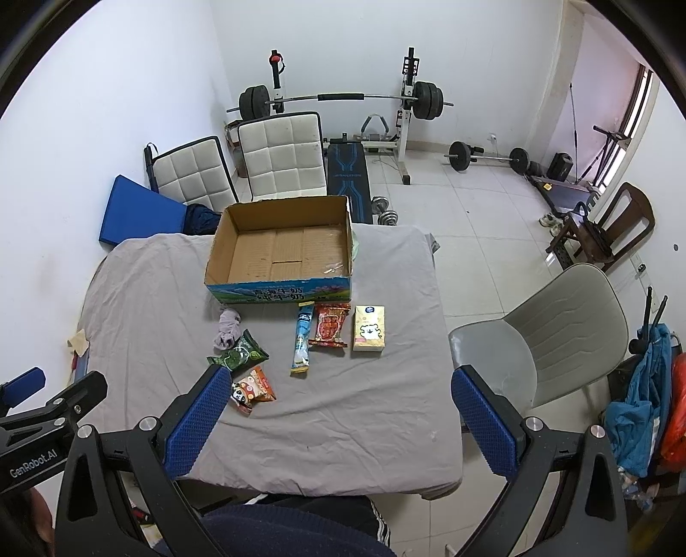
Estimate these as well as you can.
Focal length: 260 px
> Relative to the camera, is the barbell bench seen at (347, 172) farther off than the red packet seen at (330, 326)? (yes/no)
Yes.
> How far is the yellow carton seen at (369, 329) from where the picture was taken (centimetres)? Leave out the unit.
57.9
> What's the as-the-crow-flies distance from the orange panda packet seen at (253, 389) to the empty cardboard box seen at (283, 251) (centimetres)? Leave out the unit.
38.1
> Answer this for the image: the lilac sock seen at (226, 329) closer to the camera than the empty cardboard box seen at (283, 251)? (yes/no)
Yes.
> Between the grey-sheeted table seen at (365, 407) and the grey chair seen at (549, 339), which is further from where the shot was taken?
grey chair
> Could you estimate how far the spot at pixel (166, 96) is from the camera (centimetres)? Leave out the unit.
93.8
